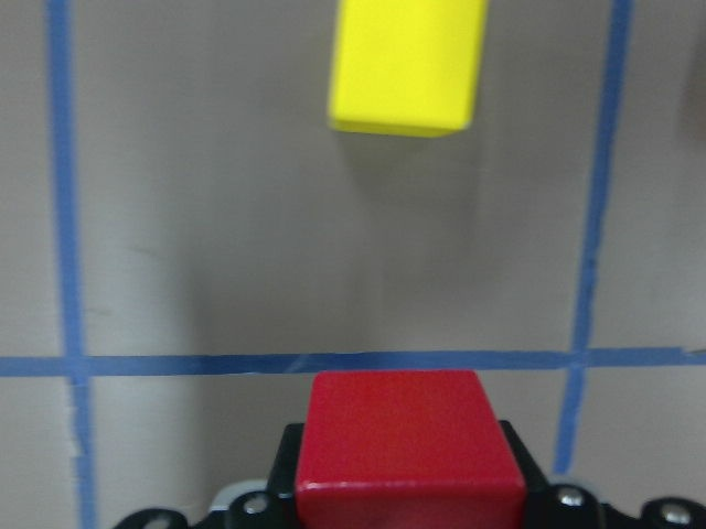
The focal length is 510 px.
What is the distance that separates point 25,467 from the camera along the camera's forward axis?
249mm

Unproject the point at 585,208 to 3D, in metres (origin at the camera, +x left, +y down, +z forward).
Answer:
(-0.108, -0.027, 0.242)

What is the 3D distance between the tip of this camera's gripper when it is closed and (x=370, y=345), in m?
0.090

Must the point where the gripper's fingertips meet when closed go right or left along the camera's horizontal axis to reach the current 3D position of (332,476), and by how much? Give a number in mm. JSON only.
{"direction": "left", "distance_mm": 18}

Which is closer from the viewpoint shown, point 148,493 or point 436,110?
point 436,110

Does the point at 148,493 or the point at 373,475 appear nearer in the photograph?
the point at 373,475

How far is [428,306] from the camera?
9.68 inches

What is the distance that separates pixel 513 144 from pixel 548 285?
7.0cm

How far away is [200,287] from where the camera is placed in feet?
0.782

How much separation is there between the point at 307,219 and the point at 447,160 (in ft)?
0.229

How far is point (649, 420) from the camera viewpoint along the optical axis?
0.263 m

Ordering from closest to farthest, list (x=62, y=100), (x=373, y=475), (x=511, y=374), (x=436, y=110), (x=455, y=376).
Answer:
(x=373, y=475) → (x=455, y=376) → (x=436, y=110) → (x=62, y=100) → (x=511, y=374)

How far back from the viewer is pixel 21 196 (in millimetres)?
227

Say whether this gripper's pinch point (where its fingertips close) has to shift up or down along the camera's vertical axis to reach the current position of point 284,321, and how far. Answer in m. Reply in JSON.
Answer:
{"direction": "up", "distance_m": 0.031}

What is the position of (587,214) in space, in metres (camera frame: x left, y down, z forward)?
(-0.110, -0.025, 0.242)

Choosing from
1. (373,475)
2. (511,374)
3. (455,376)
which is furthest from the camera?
(511,374)

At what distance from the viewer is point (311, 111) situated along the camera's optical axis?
0.227 m

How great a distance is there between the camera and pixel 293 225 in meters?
0.236

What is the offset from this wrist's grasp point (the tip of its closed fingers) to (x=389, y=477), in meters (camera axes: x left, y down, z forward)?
(0.005, -0.009, -0.044)

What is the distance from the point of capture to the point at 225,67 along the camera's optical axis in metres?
0.222

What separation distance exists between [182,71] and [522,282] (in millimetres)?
182

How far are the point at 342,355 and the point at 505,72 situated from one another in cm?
15.1

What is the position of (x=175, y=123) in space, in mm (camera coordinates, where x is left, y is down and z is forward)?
(79, -63, 225)

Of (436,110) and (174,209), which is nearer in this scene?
(436,110)

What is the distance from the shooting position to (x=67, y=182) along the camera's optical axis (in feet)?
0.744

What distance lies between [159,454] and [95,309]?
3.07 inches

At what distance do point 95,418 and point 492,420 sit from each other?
199 mm
